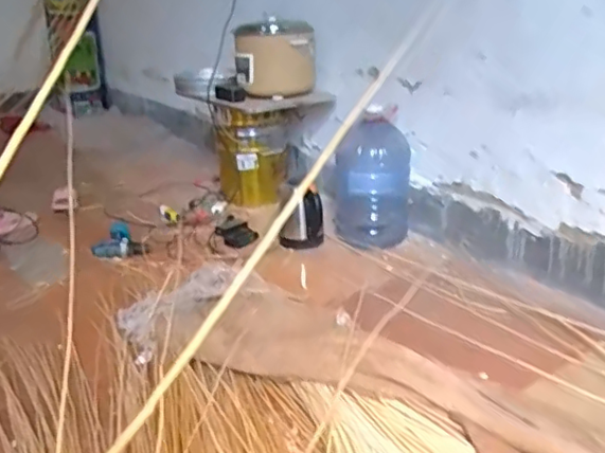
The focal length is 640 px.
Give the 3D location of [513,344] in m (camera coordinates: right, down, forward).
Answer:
(0.465, 0.260, 1.401)

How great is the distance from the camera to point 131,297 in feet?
5.636

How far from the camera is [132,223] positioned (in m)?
2.181

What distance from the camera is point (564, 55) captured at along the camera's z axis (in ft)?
4.707

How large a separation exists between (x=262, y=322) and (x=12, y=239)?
1186 millimetres

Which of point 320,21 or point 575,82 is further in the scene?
point 320,21

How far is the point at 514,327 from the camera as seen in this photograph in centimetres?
145.2

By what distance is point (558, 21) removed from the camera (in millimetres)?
1419

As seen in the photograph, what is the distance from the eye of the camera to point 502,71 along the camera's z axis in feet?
5.222

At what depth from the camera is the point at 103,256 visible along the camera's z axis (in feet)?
6.463

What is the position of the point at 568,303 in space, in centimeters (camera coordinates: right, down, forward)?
(66.6, 19.2, 159.3)

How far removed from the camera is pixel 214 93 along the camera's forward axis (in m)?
2.163

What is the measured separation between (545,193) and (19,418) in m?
1.304

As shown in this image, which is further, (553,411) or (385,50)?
(385,50)

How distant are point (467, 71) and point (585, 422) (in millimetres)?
929

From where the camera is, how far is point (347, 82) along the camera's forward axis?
6.898ft

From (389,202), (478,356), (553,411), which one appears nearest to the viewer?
(553,411)

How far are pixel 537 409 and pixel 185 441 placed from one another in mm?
668

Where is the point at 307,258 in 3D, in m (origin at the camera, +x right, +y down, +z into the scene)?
(0.016, 0.099, 1.941)

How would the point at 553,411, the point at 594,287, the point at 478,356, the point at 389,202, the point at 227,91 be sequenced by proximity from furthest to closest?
1. the point at 227,91
2. the point at 389,202
3. the point at 594,287
4. the point at 478,356
5. the point at 553,411

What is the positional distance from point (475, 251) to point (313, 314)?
2.210 ft

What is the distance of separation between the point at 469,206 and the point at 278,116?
0.756 meters

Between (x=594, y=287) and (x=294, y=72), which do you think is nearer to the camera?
(x=594, y=287)
